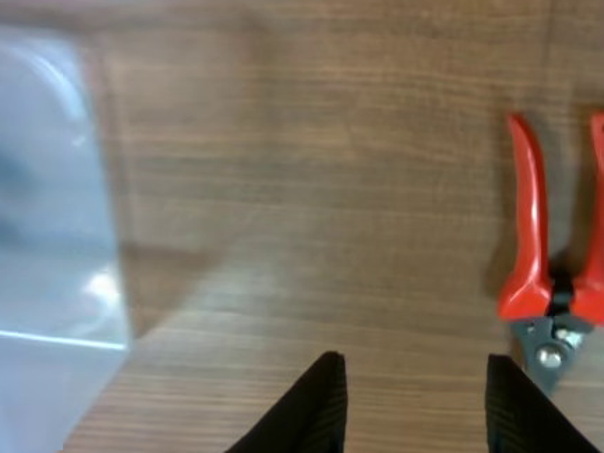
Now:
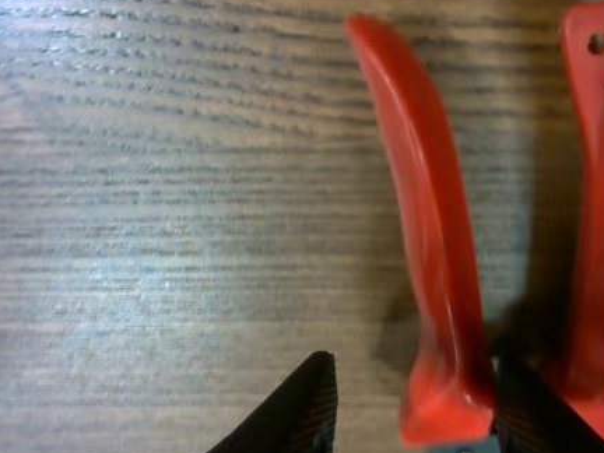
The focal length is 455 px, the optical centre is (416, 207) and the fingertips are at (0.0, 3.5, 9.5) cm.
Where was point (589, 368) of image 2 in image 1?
[596, 276]
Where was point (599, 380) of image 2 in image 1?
[601, 282]
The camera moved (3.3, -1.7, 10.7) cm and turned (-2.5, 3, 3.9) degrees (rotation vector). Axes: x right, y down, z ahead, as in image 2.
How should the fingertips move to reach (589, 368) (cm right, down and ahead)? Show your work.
In image 1: (596, 276)
Lens distortion: small
With the camera's turn undone = (596, 276) rotated by (2.5, -3, -3.9) degrees = (572, 243)
Parallax in y = 243 - 368 = -125 px
Pixels from centre = 243 - 207 = 36 px
Depth = (focal length * move down - pixels from centre * move ahead) / parallax = (455 * (-1.7) - 36 * 10.7) / (-125) = (-773.5 - 385.2) / (-125) = -1158.7 / (-125) = 9.3 cm
Right of the camera = (x - centre x) * depth / focal length = (589 - 416) * 9.3 / 455 = 3.5 cm
Down from the camera = (y - centre y) * depth / focal length = (368 - 207) * 9.3 / 455 = 3.3 cm
Offset = (right, down, depth) - fingertips = (3.5, 3.3, 9.3) - (0.0, 3.5, 9.5) = (3.5, -0.2, -0.2) cm
Between the fingers? maybe
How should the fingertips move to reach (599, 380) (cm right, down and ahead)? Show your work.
In image 1: (601, 282)
Lens distortion: small
With the camera's turn undone = (601, 282) rotated by (2.5, -3, -3.9) degrees = (577, 249)
Parallax in y = 249 - 380 = -131 px
Pixels from centre = 249 - 207 = 42 px
Depth = (focal length * move down - pixels from centre * move ahead) / parallax = (455 * (-1.7) - 42 * 10.7) / (-131) = (-773.5 - 449.4) / (-131) = -1222.9 / (-131) = 9.3 cm
Right of the camera = (x - centre x) * depth / focal length = (599 - 416) * 9.3 / 455 = 3.7 cm
Down from the camera = (y - centre y) * depth / focal length = (380 - 207) * 9.3 / 455 = 3.5 cm
Offset = (right, down, depth) - fingertips = (3.7, 3.5, 9.3) - (0.0, 3.5, 9.5) = (3.7, 0.0, -0.2) cm
Between the fingers? maybe
